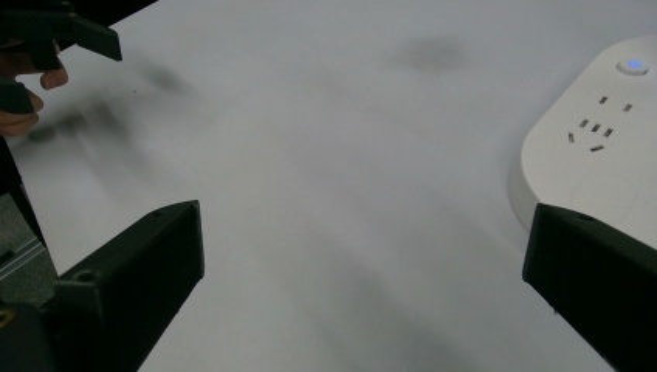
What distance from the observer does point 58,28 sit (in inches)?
11.15

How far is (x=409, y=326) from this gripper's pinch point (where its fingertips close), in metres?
0.105

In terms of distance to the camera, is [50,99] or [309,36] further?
[50,99]

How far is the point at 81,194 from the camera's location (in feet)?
0.967

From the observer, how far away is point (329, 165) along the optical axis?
0.257 m

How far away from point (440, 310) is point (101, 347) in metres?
0.168

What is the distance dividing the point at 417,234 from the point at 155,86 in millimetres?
326

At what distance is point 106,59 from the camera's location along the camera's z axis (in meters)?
0.431

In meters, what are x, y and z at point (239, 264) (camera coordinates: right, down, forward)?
(-0.059, 0.052, 0.225)

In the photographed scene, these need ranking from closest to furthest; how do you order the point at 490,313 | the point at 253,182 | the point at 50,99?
the point at 490,313 < the point at 253,182 < the point at 50,99

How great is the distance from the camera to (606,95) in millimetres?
207

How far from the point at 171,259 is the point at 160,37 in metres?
0.455

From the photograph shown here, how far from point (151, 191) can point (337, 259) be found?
17.3cm

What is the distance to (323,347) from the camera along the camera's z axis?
18.4 cm

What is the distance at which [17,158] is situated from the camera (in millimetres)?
343

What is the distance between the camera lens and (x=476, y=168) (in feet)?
0.753

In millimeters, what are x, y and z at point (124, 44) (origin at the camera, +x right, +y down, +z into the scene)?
(-271, -189, 446)

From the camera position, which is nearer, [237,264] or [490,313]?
[490,313]

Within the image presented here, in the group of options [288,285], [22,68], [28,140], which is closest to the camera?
[288,285]

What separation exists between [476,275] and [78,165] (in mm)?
354

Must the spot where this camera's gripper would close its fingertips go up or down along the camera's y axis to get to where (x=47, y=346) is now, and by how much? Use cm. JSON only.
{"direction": "down", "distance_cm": 1.6}

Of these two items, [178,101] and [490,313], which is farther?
[178,101]

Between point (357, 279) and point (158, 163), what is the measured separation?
20.7 centimetres

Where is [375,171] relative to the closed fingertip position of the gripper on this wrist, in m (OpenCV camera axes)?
(0.026, -0.017, 0.133)

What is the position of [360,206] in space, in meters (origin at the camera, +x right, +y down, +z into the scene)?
(0.022, 0.015, 0.231)

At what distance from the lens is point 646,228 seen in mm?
157

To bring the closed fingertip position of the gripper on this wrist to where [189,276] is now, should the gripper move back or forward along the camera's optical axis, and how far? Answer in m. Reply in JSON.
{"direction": "back", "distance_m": 0.028}
